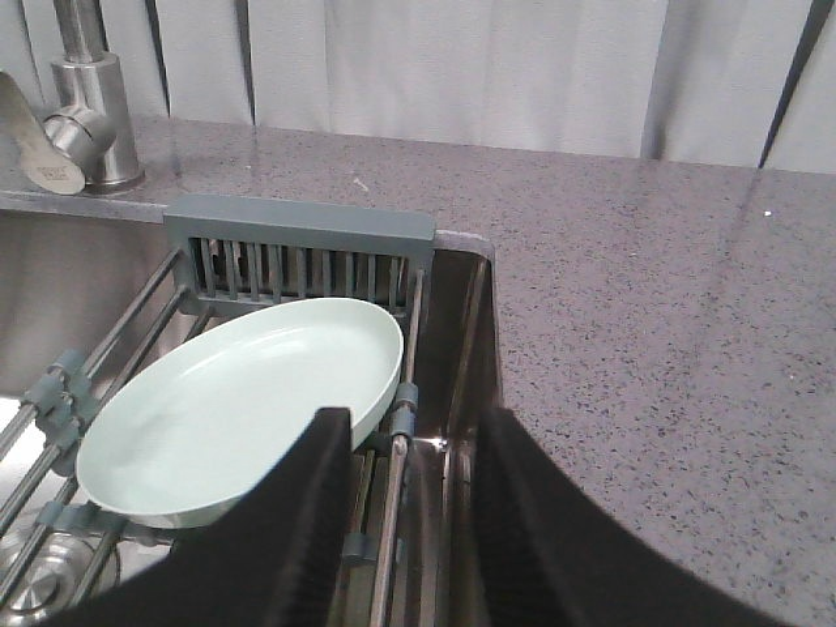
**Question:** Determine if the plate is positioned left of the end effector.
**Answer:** Yes.

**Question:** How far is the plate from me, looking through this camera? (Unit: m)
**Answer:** 0.388 m.

